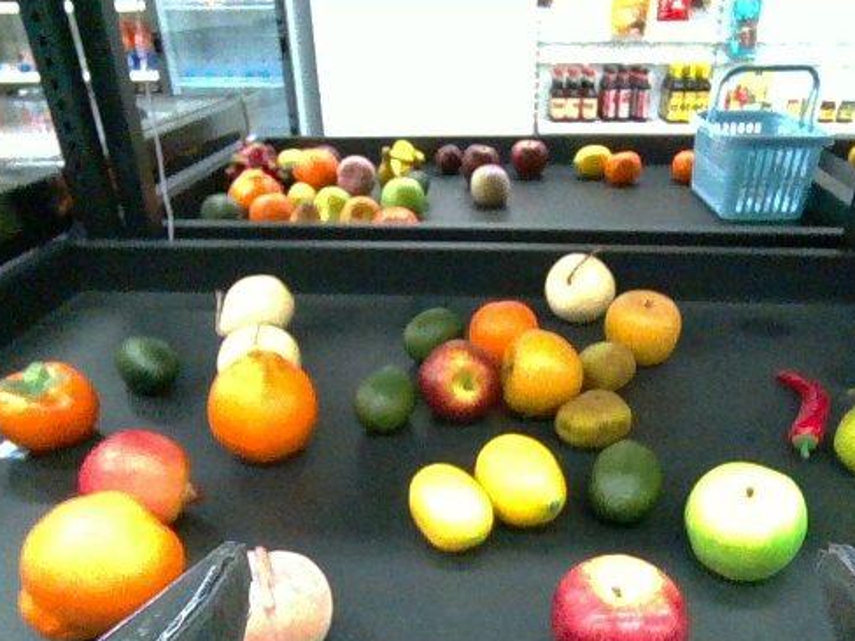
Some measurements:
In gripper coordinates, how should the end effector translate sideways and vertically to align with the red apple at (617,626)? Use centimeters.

right by 7.6cm and down by 24.0cm

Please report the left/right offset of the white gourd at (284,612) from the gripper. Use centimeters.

left by 12.2cm

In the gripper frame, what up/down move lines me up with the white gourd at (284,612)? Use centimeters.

down by 24.6cm

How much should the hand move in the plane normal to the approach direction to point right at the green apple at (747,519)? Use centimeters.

right by 19.0cm and down by 24.7cm

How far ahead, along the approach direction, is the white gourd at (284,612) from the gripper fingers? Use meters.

0.230m

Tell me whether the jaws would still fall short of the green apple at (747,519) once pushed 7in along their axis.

yes

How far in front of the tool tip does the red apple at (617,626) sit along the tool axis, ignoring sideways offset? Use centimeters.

21.4cm

